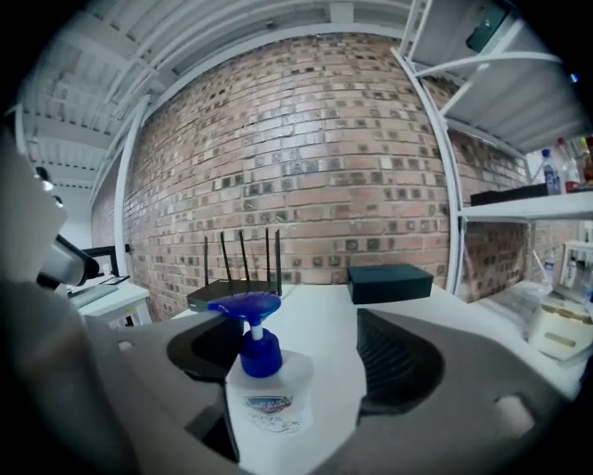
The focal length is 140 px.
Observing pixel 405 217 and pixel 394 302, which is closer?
pixel 394 302

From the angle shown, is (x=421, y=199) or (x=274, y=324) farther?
(x=421, y=199)

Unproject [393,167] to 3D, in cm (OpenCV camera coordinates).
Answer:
(35.5, -26.4, 42.5)

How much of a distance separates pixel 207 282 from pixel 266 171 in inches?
18.77

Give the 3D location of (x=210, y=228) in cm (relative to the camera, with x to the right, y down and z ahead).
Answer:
(-40.5, -4.7, 59.3)

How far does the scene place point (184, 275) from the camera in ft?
2.16

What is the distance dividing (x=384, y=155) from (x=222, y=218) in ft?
2.32

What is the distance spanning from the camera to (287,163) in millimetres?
504

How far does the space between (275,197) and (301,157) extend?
184 millimetres

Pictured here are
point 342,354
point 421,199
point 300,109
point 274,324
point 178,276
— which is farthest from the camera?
point 178,276

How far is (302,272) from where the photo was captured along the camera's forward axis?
1.697 ft

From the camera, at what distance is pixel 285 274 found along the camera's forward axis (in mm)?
531

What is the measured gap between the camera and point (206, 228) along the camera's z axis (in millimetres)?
599

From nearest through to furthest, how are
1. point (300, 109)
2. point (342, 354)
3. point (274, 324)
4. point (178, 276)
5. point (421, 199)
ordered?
1. point (342, 354)
2. point (274, 324)
3. point (421, 199)
4. point (300, 109)
5. point (178, 276)

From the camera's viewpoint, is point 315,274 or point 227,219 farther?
point 227,219

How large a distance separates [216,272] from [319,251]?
1.600 ft

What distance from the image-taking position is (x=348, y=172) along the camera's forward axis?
0.46m

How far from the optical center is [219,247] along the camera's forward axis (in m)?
0.59

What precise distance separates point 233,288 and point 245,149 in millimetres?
566

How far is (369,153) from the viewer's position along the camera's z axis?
44.0cm

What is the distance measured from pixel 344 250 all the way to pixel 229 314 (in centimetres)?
46.1

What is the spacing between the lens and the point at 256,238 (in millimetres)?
547

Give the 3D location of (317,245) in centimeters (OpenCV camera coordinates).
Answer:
(7.2, 2.4, 50.0)
